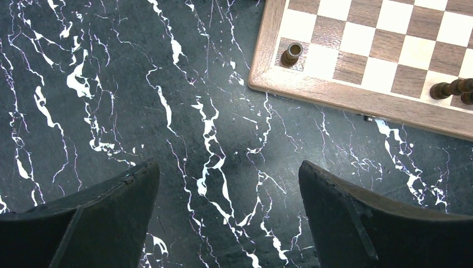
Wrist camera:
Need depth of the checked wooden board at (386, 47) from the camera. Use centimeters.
24.4 centimeters
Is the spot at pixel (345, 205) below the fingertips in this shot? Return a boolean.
true
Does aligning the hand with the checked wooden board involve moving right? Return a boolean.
true
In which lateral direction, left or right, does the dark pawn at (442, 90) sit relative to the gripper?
right
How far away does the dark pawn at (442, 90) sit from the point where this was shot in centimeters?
23.2 centimeters
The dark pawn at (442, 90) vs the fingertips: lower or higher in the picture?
higher
